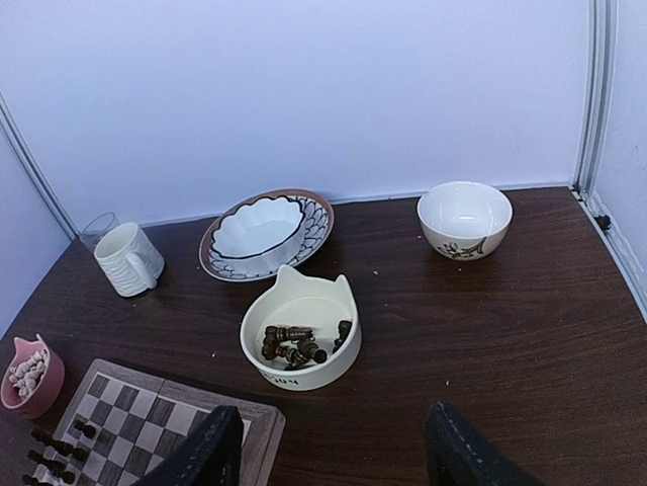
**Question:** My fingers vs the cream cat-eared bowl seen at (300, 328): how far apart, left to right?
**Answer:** That's 3.3cm left.

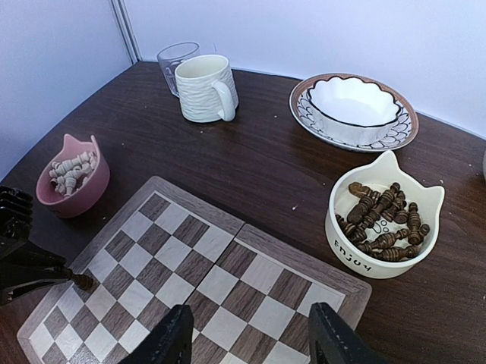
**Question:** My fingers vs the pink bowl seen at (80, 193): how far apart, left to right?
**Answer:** That's 22.9cm left.

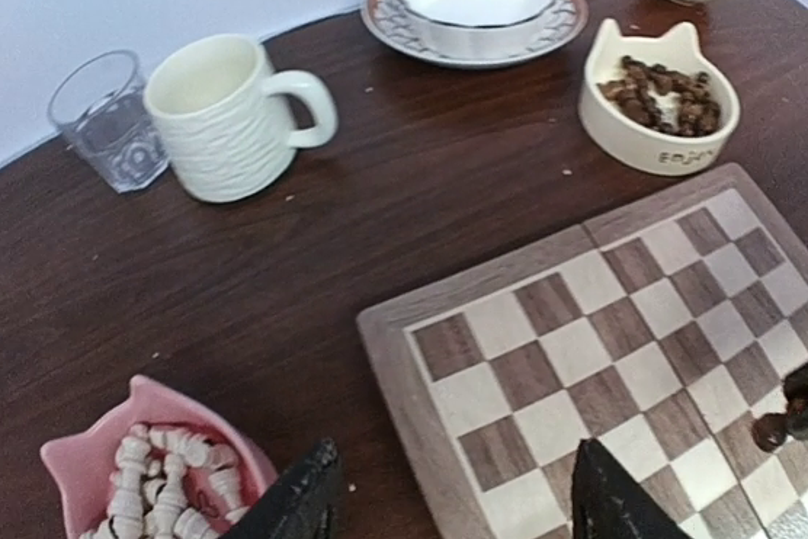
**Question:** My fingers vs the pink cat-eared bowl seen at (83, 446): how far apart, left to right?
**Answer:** That's 19.8cm left.

